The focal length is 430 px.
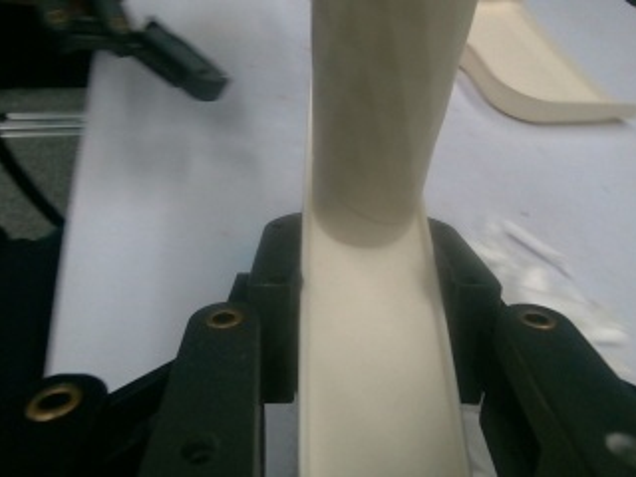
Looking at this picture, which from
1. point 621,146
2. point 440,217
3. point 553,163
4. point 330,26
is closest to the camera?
point 330,26

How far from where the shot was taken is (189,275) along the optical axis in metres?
0.180

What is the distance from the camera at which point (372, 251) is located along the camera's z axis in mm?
95

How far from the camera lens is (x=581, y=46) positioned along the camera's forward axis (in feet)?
1.165

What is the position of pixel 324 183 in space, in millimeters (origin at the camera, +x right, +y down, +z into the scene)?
(2, -12, 94)

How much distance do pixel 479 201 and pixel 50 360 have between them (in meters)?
0.206

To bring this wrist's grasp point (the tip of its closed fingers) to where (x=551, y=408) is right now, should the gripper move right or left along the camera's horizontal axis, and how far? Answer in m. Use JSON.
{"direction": "right", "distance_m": 0.021}

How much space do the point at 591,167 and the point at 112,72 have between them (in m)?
0.292

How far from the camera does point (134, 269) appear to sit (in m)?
0.179

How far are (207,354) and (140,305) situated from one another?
117mm

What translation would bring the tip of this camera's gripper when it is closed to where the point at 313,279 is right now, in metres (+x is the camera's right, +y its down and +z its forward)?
(-0.011, 0.000, -0.022)

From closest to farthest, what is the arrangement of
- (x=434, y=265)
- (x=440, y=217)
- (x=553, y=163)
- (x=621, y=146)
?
(x=434, y=265) < (x=440, y=217) < (x=553, y=163) < (x=621, y=146)

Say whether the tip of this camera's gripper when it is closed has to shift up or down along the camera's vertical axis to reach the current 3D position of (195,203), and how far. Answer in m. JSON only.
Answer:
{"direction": "up", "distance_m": 0.025}

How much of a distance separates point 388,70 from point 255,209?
141mm

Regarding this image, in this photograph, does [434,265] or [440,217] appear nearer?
[434,265]

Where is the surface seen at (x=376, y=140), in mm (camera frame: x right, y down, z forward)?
(11, -19, 81)

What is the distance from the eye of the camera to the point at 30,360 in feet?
0.692

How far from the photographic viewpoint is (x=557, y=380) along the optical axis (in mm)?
60

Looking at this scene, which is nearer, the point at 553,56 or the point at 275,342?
the point at 275,342

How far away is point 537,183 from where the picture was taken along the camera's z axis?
0.795ft

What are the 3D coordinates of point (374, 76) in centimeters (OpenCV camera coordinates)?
(1.0, -2.7, 7.3)

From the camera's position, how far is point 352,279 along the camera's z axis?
90 millimetres

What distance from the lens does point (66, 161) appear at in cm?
106.6

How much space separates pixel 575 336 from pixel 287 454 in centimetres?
10.6

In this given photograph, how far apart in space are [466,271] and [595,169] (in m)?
0.224

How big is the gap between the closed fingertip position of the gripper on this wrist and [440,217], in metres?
0.118

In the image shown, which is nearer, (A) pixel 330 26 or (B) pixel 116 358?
(A) pixel 330 26
